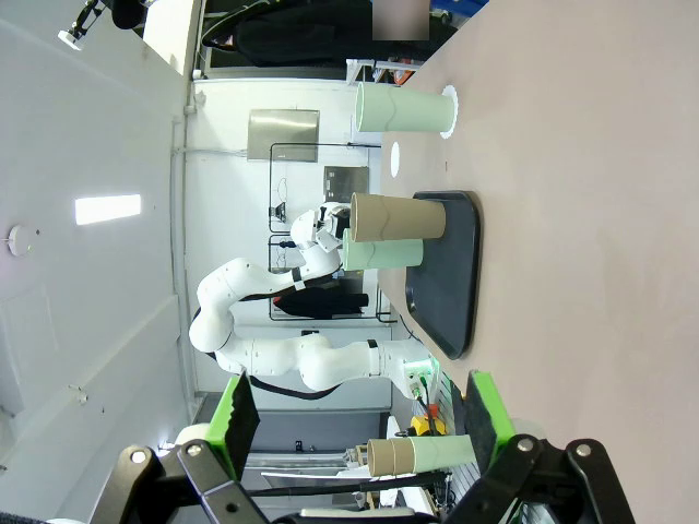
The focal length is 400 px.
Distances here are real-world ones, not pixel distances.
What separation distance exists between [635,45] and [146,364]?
3802mm

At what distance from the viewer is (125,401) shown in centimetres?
269.6

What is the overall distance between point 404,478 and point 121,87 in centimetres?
317.0

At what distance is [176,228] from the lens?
13.159ft

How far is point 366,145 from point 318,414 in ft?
10.538

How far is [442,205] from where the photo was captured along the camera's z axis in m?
0.671

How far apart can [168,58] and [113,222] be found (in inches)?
84.91

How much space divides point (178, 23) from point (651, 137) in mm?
4705

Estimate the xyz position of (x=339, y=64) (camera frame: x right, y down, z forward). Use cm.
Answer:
(-17.7, -231.5, 400.1)

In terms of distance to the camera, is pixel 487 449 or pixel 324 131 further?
pixel 324 131

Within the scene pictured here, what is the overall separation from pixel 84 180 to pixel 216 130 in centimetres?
221.0

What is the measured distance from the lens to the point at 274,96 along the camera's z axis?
13.568 feet

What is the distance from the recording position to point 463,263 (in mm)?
574

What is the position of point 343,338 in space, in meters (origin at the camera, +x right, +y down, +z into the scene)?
(-0.133, 0.764, 4.530)

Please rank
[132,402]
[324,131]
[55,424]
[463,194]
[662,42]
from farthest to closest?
1. [324,131]
2. [132,402]
3. [55,424]
4. [463,194]
5. [662,42]

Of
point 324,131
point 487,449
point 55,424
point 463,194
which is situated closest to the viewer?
point 487,449

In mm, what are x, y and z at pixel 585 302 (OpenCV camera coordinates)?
(208, 27, 315)

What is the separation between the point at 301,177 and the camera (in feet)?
14.020

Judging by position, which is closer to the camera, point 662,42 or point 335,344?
point 662,42

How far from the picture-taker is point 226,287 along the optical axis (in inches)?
38.65

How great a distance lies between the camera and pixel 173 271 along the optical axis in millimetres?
4077

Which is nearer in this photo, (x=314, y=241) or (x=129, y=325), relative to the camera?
(x=314, y=241)

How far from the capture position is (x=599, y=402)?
28.7 centimetres
